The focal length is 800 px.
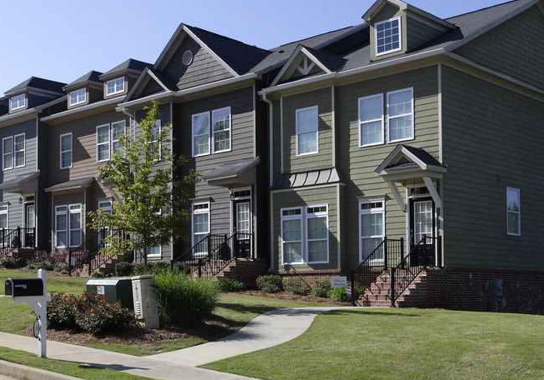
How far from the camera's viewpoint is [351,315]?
18014mm

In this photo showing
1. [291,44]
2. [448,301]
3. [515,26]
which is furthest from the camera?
[291,44]

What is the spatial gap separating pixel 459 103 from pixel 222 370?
14.5 meters

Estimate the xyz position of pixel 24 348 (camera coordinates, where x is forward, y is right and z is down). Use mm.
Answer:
(13692, -4247, 2722)

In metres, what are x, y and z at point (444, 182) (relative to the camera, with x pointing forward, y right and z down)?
(23.25, 4.96, -0.24)

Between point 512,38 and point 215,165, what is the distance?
11.2 m

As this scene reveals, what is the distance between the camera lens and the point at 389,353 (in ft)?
41.2

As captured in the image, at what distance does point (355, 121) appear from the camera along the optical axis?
25633mm

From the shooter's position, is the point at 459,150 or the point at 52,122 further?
the point at 52,122

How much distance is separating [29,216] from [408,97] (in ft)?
70.2

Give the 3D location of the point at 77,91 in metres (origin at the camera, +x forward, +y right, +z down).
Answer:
(36.21, -8.97, -4.54)

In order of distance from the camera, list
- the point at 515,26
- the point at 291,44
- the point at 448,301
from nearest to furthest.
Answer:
the point at 448,301, the point at 515,26, the point at 291,44

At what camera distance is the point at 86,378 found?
1106 centimetres

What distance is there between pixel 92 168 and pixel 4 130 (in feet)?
25.7

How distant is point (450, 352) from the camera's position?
12176 millimetres

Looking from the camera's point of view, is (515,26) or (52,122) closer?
(515,26)

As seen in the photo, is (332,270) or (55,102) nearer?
(332,270)

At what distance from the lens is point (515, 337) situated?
13.2 m

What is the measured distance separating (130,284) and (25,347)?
3121 mm

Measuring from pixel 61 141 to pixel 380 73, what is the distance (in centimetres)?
1818

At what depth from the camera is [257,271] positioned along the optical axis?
2717 cm

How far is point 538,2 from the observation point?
1102 inches

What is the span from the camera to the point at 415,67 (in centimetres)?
2401
